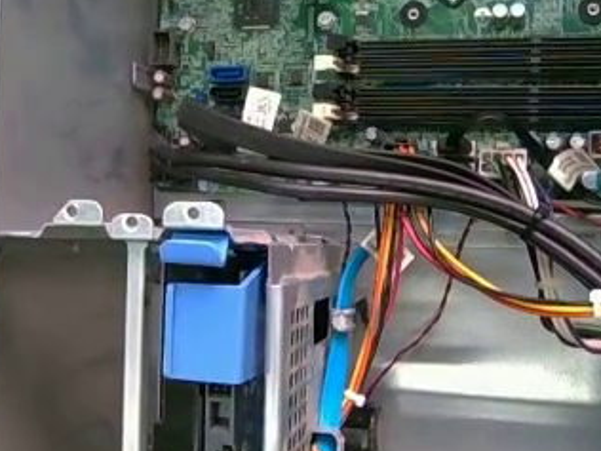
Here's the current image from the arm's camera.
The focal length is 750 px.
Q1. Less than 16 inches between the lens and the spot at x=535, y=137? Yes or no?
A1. yes

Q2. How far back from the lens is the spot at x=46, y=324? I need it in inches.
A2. 10.9 inches

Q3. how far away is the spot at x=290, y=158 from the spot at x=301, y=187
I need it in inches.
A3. 0.4 inches

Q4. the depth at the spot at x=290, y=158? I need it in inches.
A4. 10.7 inches

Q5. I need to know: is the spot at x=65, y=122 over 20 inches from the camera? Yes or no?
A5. no

